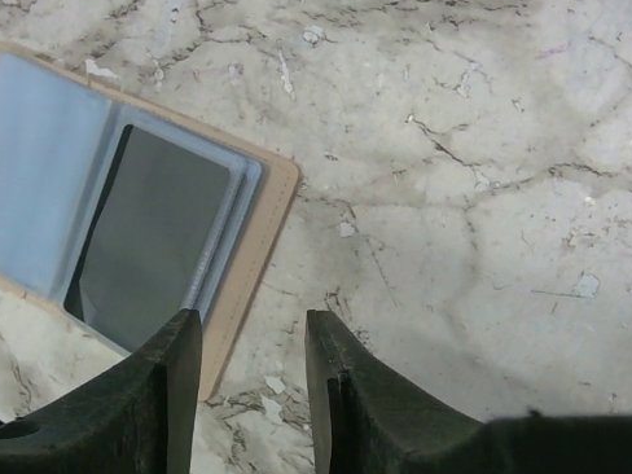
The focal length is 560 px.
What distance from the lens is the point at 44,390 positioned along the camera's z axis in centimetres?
25.4

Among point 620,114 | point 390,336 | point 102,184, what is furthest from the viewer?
point 102,184

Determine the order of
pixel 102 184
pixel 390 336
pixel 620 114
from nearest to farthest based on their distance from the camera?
pixel 620 114
pixel 390 336
pixel 102 184

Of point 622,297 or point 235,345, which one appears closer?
point 622,297

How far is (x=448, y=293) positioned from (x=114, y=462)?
0.152 metres

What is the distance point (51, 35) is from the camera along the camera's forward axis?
24.5cm

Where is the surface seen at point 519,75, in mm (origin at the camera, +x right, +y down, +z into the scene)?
(67, -54, 192)

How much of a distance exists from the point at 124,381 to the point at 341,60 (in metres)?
0.153

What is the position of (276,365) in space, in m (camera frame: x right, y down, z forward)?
(-0.016, 0.051, 0.220)

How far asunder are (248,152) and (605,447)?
0.646ft

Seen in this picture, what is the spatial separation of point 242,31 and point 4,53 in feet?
0.356

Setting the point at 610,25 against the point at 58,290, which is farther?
the point at 58,290

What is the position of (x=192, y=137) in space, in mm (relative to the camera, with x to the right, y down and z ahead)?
(-48, -39, 217)

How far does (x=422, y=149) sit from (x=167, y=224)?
101 millimetres

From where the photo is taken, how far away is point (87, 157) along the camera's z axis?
0.229 metres

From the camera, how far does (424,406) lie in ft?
0.276

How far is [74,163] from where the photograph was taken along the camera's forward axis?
23.1cm

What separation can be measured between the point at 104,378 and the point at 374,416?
0.156ft

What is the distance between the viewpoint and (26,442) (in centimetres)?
6.2

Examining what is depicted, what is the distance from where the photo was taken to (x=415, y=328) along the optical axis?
205 millimetres

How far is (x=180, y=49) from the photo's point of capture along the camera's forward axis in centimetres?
22.7

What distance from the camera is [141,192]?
222 millimetres

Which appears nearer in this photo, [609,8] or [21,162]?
[609,8]
